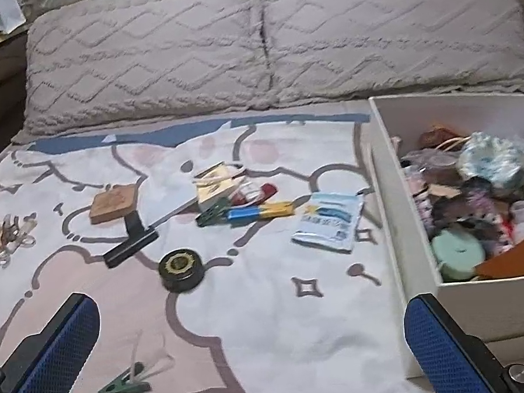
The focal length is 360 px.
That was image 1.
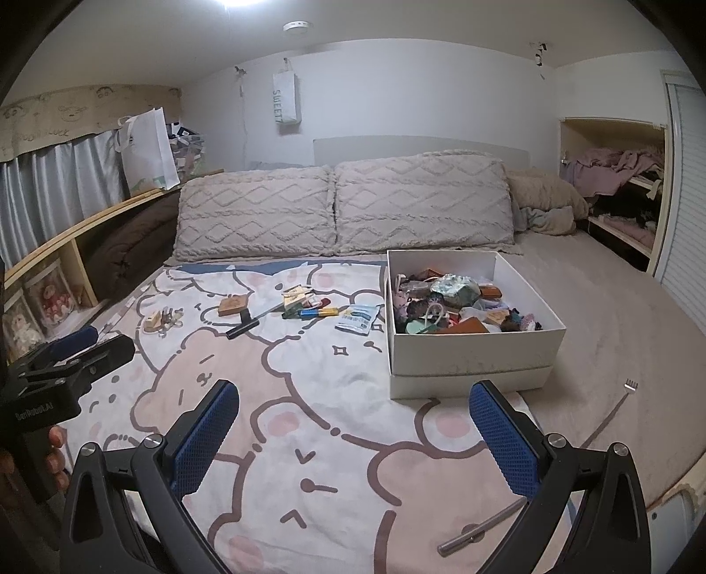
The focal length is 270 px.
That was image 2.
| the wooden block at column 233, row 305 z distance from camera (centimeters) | 62.7 |
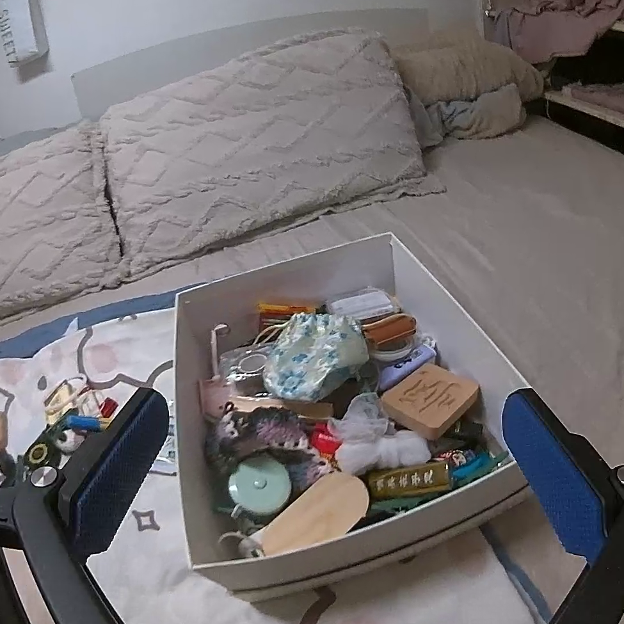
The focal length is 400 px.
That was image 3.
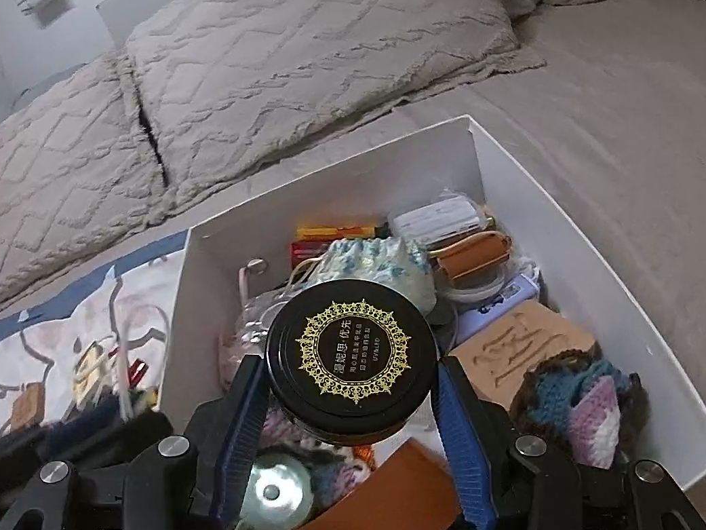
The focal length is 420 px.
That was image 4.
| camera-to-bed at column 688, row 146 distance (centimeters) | 35.0 |
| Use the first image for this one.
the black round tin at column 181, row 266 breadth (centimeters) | 4.8 |
